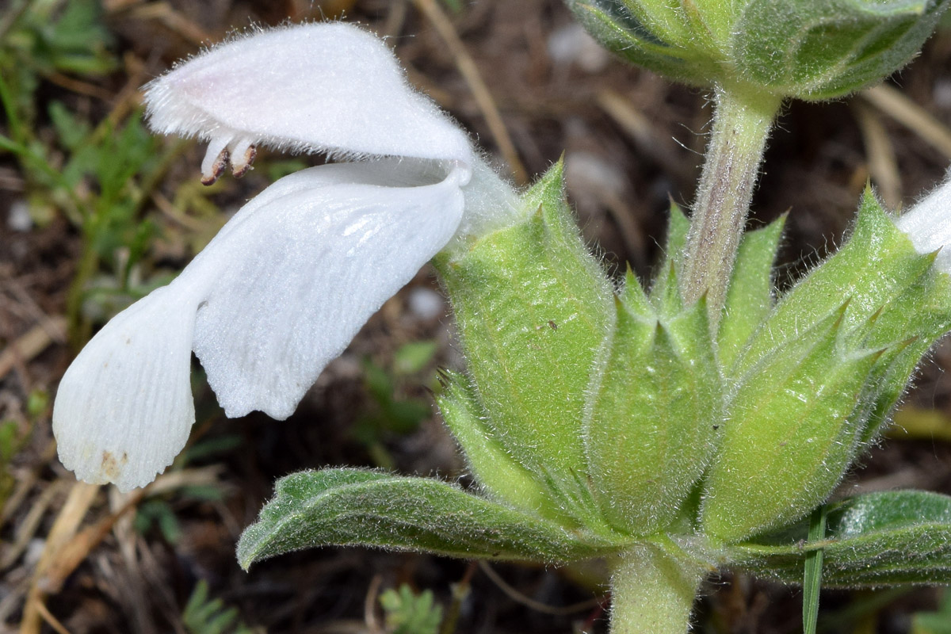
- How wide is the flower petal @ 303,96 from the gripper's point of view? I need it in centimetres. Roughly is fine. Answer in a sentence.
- The real width of the flower petal @ 303,96 is roughly 1 cm.
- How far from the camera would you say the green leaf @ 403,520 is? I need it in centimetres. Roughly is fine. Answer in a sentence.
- The camera sees the green leaf @ 403,520 at a depth of 11 cm.
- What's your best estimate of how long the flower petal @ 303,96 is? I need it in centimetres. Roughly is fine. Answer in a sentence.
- At full length, the flower petal @ 303,96 measures close to 2 cm.
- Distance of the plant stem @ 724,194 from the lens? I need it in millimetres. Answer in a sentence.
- The camera sees the plant stem @ 724,194 at a depth of 115 mm.
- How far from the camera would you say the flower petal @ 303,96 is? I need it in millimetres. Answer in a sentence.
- The camera sees the flower petal @ 303,96 at a depth of 106 mm.
